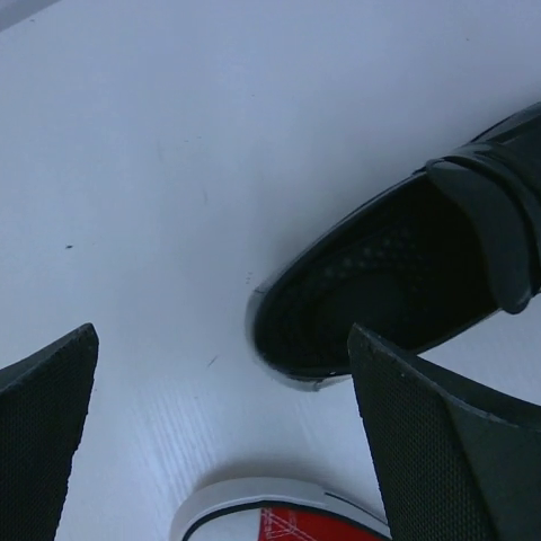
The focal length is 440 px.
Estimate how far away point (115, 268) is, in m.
0.33
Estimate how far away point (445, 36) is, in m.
0.30
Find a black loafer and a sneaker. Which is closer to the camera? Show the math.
Black loafer: at (484, 228), depth ≈ 18.7 cm
Sneaker: at (262, 507), depth ≈ 25.4 cm
Compare the depths: 18.7 < 25.4
Answer: black loafer
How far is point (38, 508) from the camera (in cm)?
10.1
